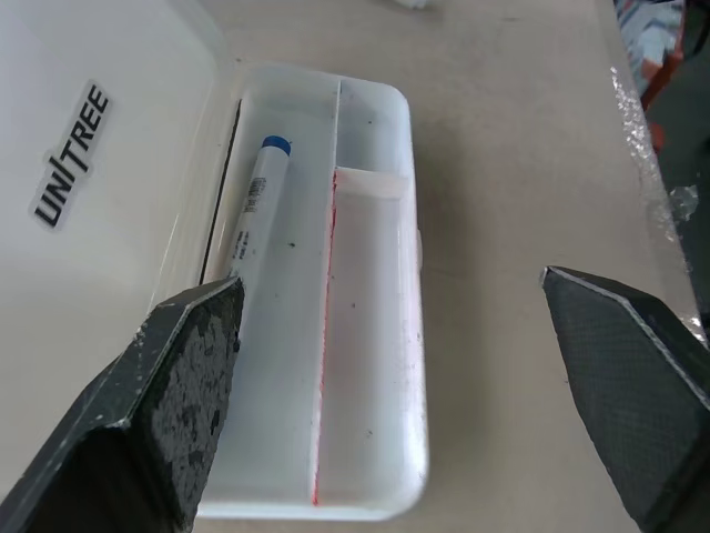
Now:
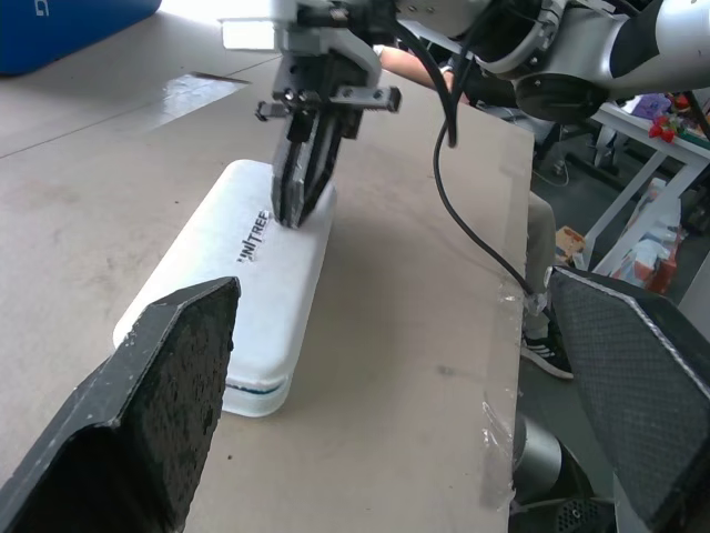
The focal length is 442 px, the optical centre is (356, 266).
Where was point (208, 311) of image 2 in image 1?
on the gripper
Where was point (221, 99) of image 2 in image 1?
out of view
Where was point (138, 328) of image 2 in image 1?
on the gripper
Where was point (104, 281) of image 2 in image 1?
hidden
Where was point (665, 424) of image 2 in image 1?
on the gripper
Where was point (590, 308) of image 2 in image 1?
on the gripper
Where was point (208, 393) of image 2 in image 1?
on the gripper
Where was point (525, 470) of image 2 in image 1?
hidden
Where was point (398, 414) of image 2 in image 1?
hidden
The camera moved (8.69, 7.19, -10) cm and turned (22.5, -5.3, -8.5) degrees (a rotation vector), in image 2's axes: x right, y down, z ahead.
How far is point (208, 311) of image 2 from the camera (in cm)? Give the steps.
Same point in image 1: it moves with the camera, so can't triangulate
Estimated depth ≈ 8.1 cm
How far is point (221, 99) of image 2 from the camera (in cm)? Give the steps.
Same point in image 1: out of view, so can't triangulate
Estimated depth ≈ 44.8 cm
